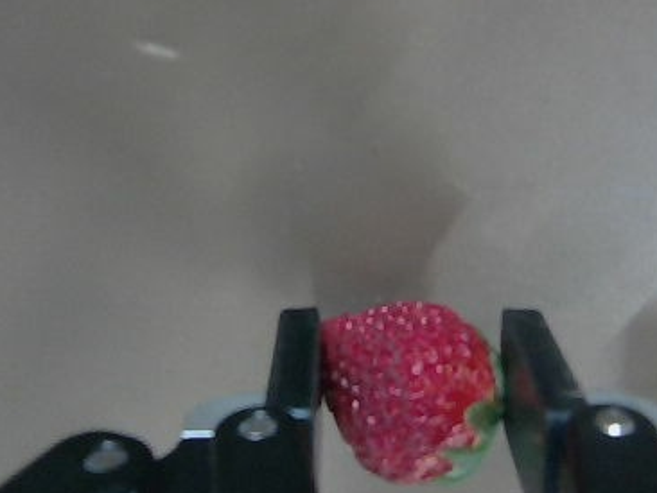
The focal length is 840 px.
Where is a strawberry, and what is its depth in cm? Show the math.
Location: (411, 377)
Edges: (408, 301), (416, 482)
Size in pixels = √((416 - 408)² + (482 - 301)²) = 181 px
Physical size ≈ 3.2 cm
Distance from the camera = focal length × physical size / size in pixels = 840 × 3.2 / 181 = 14.9 cm
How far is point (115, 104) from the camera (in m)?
0.14
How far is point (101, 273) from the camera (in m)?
0.16
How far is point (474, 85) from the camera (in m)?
0.14
